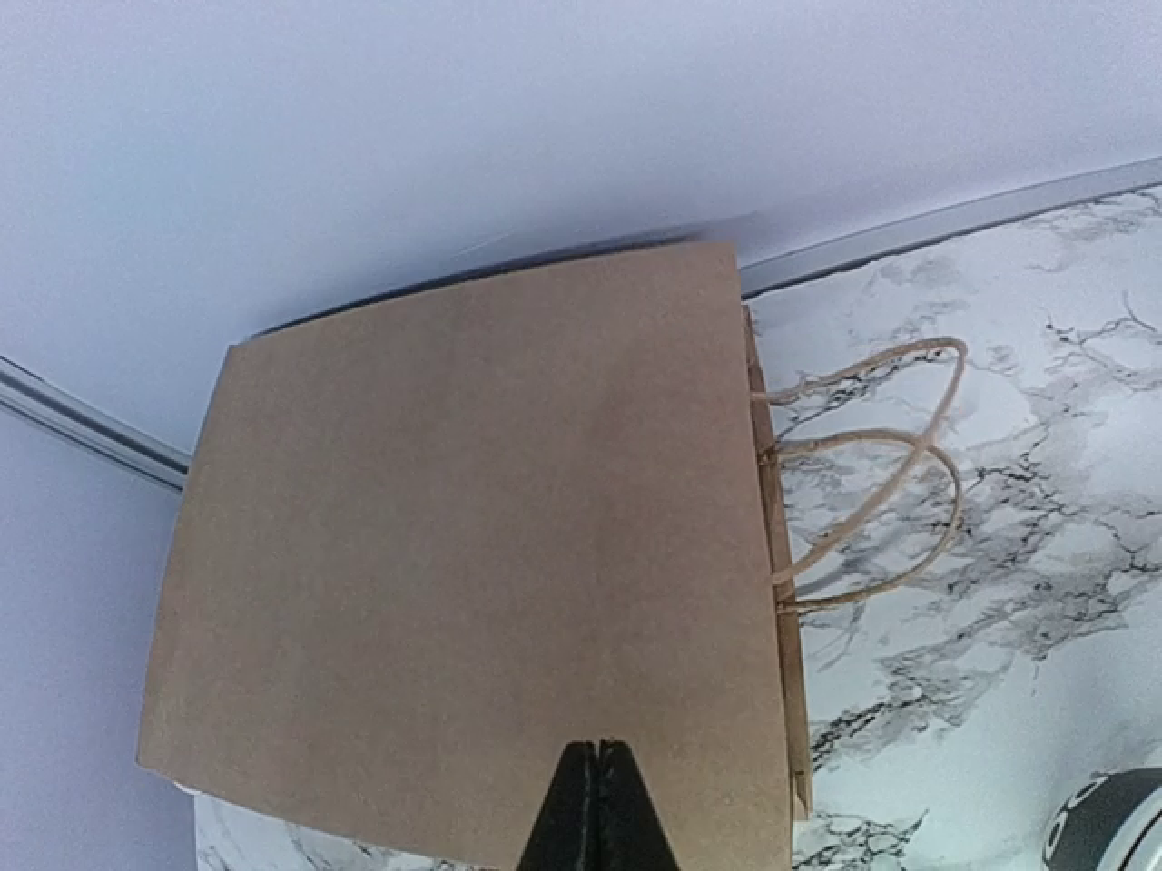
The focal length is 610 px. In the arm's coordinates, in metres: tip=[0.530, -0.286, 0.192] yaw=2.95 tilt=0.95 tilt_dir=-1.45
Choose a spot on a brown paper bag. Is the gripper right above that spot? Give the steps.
Brown paper bag: at (469, 539)
Where the gripper would land: (714, 744)
Error right in the image ≈ -0.085 m
Error up in the image ≈ 0.073 m
Image right, in the arm's axes = (cos(yaw), sin(yaw)) = (cos(2.95), sin(2.95)) = (-0.982, 0.190)
Image up, in the arm's axes = (-sin(yaw), cos(yaw)) = (-0.190, -0.982)
Move = error right × image right + error up × image up = -0.085 × (-0.982, 0.190) + 0.073 × (-0.190, -0.982) = (0.070, -0.088) m
Goal = tip + move = (0.530, -0.286) + (0.070, -0.088) = (0.600, -0.374) m
Length of the move = √(0.070² + (-0.088)²) = 0.112 m
Lined up (within 0.02 m)? 0.112 ≥ 0.02, so no
